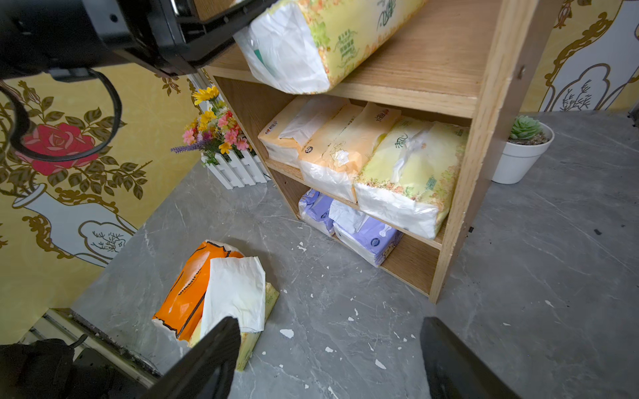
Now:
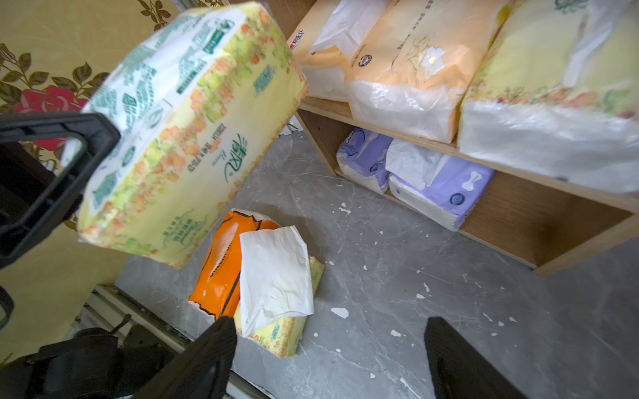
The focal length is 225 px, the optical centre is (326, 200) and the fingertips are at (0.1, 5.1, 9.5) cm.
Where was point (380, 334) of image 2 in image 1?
[317, 351]
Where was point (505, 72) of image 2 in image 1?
[371, 170]
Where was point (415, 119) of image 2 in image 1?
[334, 187]
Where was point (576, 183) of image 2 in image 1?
[411, 231]
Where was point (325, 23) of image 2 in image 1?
[290, 121]
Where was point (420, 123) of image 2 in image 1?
[337, 190]
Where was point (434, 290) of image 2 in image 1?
[361, 314]
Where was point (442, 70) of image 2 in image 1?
[348, 162]
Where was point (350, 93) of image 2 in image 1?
[300, 166]
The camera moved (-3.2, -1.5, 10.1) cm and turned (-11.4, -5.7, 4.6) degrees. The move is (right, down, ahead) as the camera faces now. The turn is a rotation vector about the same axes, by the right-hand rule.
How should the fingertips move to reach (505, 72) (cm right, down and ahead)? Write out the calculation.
In image 1: (371, 170)
Lens distortion: small
With the camera's turn undone = (371, 170) rotated by (11.4, 5.7, -4.6) degrees = (393, 116)
Disparity in x = 393 - 505 = -112 px
Pixels from centre = 393 - 326 = 67 px
Depth = (focal length * move right - pixels from centre * move ahead) / disparity = (225 * (-3.2) - 67 * 10.1) / (-112) = (-720 - 676.7) / (-112) = -1396.7 / (-112) = 12.5 cm
Right of the camera ≈ 9.9 cm
Down from the camera ≈ -6.7 cm
From the fingertips = (right, down, depth) - fingertips = (9.9, -6.7, 12.5) - (0.1, 5.1, 9.5) = (9.8, -11.8, 3.0) cm
Would closing now pinch that exact spot? no
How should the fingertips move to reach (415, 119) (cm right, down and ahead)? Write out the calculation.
In image 1: (334, 187)
Lens distortion: small
With the camera's turn undone = (334, 187) rotated by (11.4, 5.7, -4.6) degrees = (354, 139)
Disparity in x = 354 - 415 = -61 px
Pixels from centre = 354 - 326 = 28 px
Depth = (focal length * move right - pixels from centre * move ahead) / disparity = (225 * (-3.2) - 28 * 10.1) / (-61) = (-720 - 282.8) / (-61) = -1002.8 / (-61) = 16.4 cm
Right of the camera ≈ 6.5 cm
Down from the camera ≈ -5.5 cm
From the fingertips = (right, down, depth) - fingertips = (6.5, -5.5, 16.4) - (0.1, 5.1, 9.5) = (6.4, -10.6, 6.9) cm
Would closing now pinch that exact spot? no
